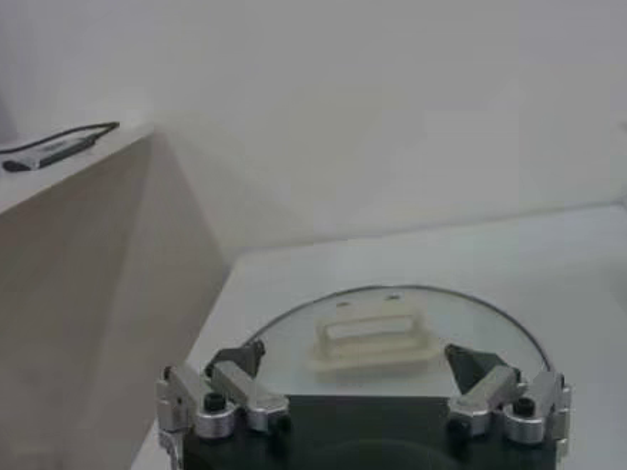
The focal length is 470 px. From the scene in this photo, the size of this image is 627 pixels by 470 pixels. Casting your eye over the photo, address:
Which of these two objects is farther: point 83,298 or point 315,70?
point 83,298

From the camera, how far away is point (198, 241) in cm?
68.7

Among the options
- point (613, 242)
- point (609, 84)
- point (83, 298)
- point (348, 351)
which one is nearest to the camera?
point (348, 351)

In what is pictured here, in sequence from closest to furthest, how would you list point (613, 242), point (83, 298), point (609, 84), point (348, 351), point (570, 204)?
point (348, 351) → point (613, 242) → point (609, 84) → point (570, 204) → point (83, 298)

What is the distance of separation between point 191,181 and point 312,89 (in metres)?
0.210

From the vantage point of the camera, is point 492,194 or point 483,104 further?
point 492,194

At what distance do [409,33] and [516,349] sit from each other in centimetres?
37.7

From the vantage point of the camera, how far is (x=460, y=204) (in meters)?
0.620

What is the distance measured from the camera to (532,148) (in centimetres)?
58.2

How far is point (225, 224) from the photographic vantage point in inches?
26.48

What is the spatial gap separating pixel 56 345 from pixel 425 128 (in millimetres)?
676

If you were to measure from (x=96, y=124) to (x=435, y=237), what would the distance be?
44.0 cm

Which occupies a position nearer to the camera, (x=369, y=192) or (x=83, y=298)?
(x=369, y=192)

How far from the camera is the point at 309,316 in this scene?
48.6cm

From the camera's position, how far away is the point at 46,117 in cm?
64.3

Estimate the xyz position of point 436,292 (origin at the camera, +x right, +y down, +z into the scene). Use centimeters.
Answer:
(13.0, 6.0, 48.6)

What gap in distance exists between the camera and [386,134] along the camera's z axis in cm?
59.8

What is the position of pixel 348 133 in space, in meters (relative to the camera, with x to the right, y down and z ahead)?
(0.045, -0.131, 0.603)

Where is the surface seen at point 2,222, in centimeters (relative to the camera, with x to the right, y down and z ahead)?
(-45.6, -1.8, 70.8)

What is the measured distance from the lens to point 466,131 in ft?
1.918

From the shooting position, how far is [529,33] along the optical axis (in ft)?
1.746

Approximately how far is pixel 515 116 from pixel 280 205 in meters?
0.326

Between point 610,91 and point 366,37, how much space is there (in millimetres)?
302
